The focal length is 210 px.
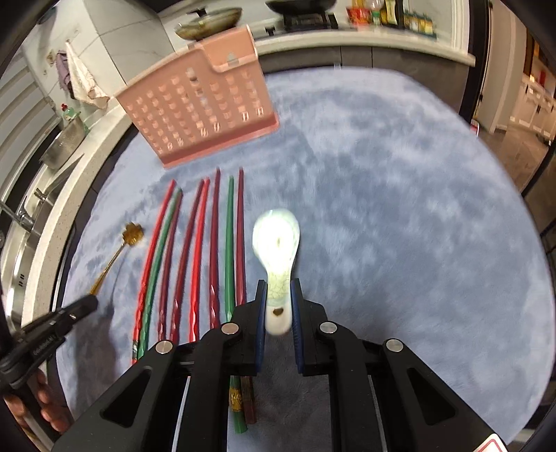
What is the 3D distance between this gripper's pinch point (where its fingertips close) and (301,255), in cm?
4.4

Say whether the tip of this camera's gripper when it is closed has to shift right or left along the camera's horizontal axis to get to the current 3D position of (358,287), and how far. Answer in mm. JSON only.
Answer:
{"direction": "right", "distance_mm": 56}

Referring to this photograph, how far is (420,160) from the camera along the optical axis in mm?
181

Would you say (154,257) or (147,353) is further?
(154,257)

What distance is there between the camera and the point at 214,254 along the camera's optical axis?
18.3cm

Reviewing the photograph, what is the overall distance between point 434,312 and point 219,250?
7.22 inches

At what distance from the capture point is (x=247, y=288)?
16.4 centimetres

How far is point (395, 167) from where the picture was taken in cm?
18.4

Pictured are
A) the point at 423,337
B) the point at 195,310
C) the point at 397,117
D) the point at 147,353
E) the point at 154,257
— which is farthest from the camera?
the point at 397,117

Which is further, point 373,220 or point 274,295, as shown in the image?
point 373,220

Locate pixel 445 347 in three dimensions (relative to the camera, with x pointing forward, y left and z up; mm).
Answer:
(103, -119, -81)

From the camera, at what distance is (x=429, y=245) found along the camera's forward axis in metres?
0.142

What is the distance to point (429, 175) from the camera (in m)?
0.171

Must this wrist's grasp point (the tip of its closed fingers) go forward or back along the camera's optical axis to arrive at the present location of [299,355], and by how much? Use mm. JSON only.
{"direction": "back", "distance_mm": 58}

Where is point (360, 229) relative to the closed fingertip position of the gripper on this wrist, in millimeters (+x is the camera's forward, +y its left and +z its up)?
(35, -64, 39)

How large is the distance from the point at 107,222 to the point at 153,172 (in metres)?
0.110

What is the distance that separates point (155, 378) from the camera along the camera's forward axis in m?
0.049

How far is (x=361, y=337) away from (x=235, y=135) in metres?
0.263

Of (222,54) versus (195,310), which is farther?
(222,54)

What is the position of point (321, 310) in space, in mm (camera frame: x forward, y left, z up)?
(94, -20, -36)

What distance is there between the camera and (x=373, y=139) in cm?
20.7

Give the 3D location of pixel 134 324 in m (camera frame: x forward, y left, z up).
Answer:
(0.166, 0.145, -0.090)

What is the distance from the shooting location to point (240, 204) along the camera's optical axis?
20.3 cm

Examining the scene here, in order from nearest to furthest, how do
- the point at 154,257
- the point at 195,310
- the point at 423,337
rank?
the point at 423,337 < the point at 195,310 < the point at 154,257

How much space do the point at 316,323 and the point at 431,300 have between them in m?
0.103

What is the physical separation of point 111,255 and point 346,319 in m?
0.283

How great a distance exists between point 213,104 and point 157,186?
0.137 m
